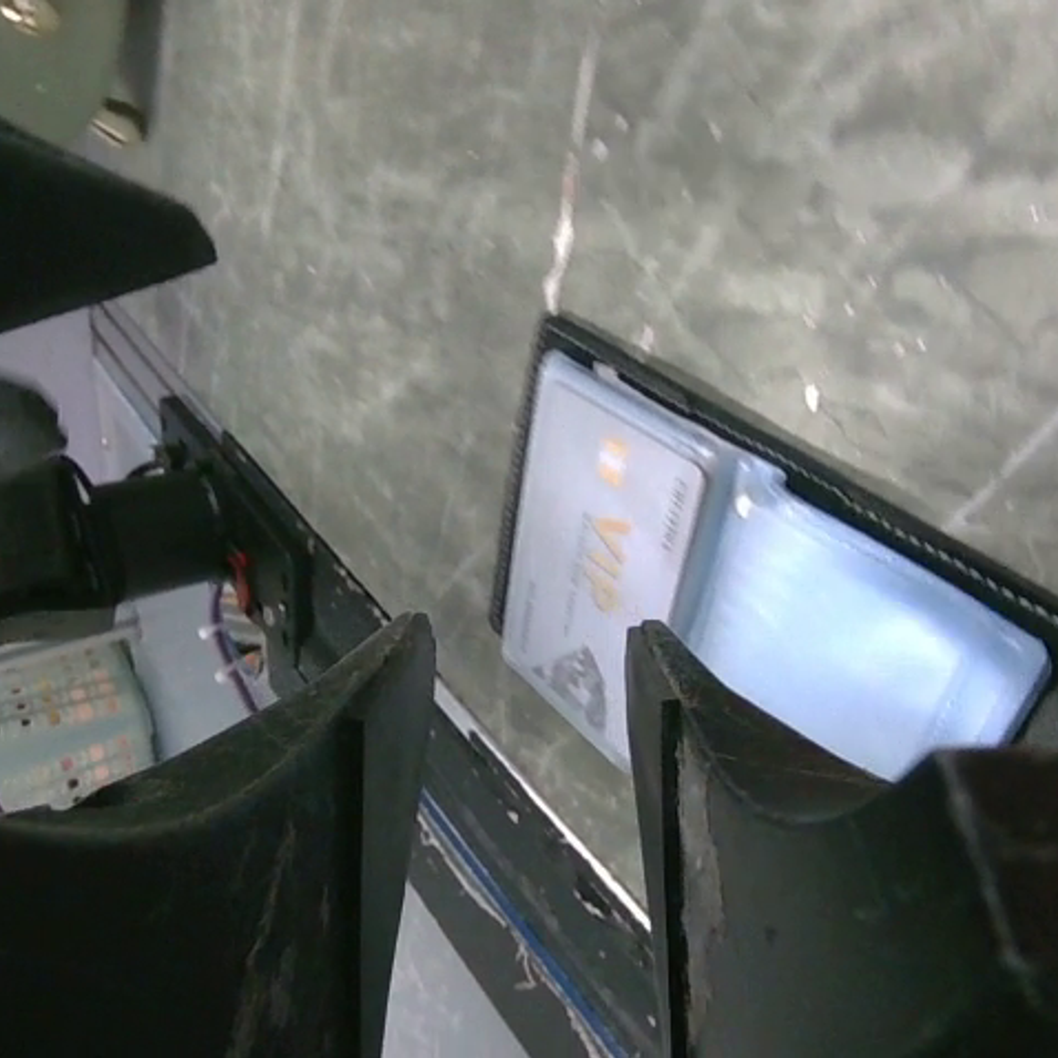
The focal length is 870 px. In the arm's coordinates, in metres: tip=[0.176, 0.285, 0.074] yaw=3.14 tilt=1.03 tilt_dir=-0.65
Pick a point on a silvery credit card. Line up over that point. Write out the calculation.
Silvery credit card: at (614, 474)
Spot straight below the gripper: (754, 556)
Offset right in the picture ≈ -0.042 m
Offset up in the picture ≈ 0.008 m
Picture right, in the arm's axes = (cos(yaw), sin(yaw)) = (cos(3.14), sin(3.14)) = (-1.000, 0.002)
Picture up, in the arm's axes = (-sin(yaw), cos(yaw)) = (-0.002, -1.000)
Move = offset right × picture right + offset up × picture up = -0.042 × (-1.000, 0.002) + 0.008 × (-0.002, -1.000) = (0.042, -0.008) m
Target = tip + move = (0.176, 0.285) + (0.042, -0.008) = (0.218, 0.277) m
Length of the move = √(0.042² + (-0.008)²) = 0.043 m
Already lined up (within 0.02 m)? 0.043 ≥ 0.02, so no
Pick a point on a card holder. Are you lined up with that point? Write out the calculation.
Card holder: at (1001, 640)
Spot straight below the gripper: (754, 556)
Offset right in the picture ≈ 0.049 m
Offset up in the picture ≈ -0.001 m
Picture right, in the arm's axes = (cos(yaw), sin(yaw)) = (cos(3.14), sin(3.14)) = (-1.000, 0.002)
Picture up, in the arm's axes = (-sin(yaw), cos(yaw)) = (-0.002, -1.000)
Move = offset right × picture right + offset up × picture up = 0.049 × (-1.000, 0.002) + (-0.001) × (-0.002, -1.000) = (-0.049, 0.001) m
Target = tip + move = (0.176, 0.285) + (-0.049, 0.001) = (0.127, 0.286) m
Length of the move = √((-0.049)² + 0.001²) = 0.049 m
Lined up (within 0.02 m)? 0.049 ≥ 0.02, so no
